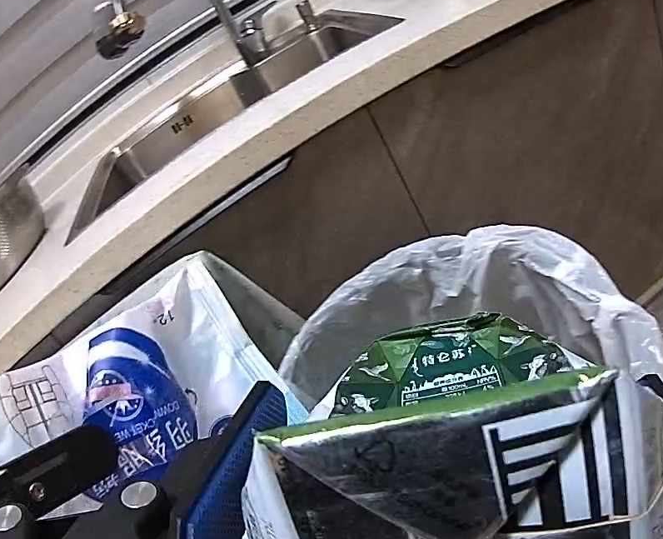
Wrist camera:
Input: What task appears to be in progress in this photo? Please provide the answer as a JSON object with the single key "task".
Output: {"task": "putting empty packaging into a lined waste bin"}
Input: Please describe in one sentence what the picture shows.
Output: The picture shows a kitchen with a metal sink set into a pale counter above dark cabinets, while green and blue-and-white packaging and a white plastic liner appear in the foreground near dark gripper parts.
Input: Quick one: depth of the spot at (x=109, y=456)? In inches, please.
Output: ~6.0 inches.
Input: What's the depth to the bin at (x=538, y=269)? In inches, please.
Output: ~11.8 inches.
Input: Find the distance between the wrapper at (x=122, y=402) and the camera. In inches, please.
Output: ~6.3 inches.
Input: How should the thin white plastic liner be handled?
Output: It should be handled gently and kept clear of sharp edges so that it does not tear.
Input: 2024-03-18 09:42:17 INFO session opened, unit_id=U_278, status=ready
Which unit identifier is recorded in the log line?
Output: The recorded unit identifier is U_278.
